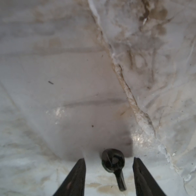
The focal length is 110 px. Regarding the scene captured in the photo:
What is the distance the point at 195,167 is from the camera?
0.10 m

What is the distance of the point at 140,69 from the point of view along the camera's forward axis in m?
0.08

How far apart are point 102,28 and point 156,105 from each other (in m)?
0.07

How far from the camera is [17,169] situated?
10.8 cm

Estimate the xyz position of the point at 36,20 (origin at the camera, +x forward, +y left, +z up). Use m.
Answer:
(0.078, 0.039, 0.046)

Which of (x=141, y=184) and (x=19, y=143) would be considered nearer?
(x=141, y=184)

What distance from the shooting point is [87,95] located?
0.287ft

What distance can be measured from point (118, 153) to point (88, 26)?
3.76 inches

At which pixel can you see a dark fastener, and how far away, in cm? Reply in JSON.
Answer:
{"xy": [113, 161], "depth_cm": 9.2}

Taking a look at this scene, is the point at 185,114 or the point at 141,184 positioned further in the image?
the point at 185,114

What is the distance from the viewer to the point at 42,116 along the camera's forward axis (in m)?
0.09

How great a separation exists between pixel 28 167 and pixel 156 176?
0.12 metres

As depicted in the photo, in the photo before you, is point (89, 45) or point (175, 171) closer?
point (89, 45)

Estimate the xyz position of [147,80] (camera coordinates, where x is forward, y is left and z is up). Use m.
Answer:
(0.082, -0.039, 0.012)

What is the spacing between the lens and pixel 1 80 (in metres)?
0.09

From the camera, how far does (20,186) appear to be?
0.369 ft

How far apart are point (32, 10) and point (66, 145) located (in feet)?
0.31

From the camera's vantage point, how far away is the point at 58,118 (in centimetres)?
9.3
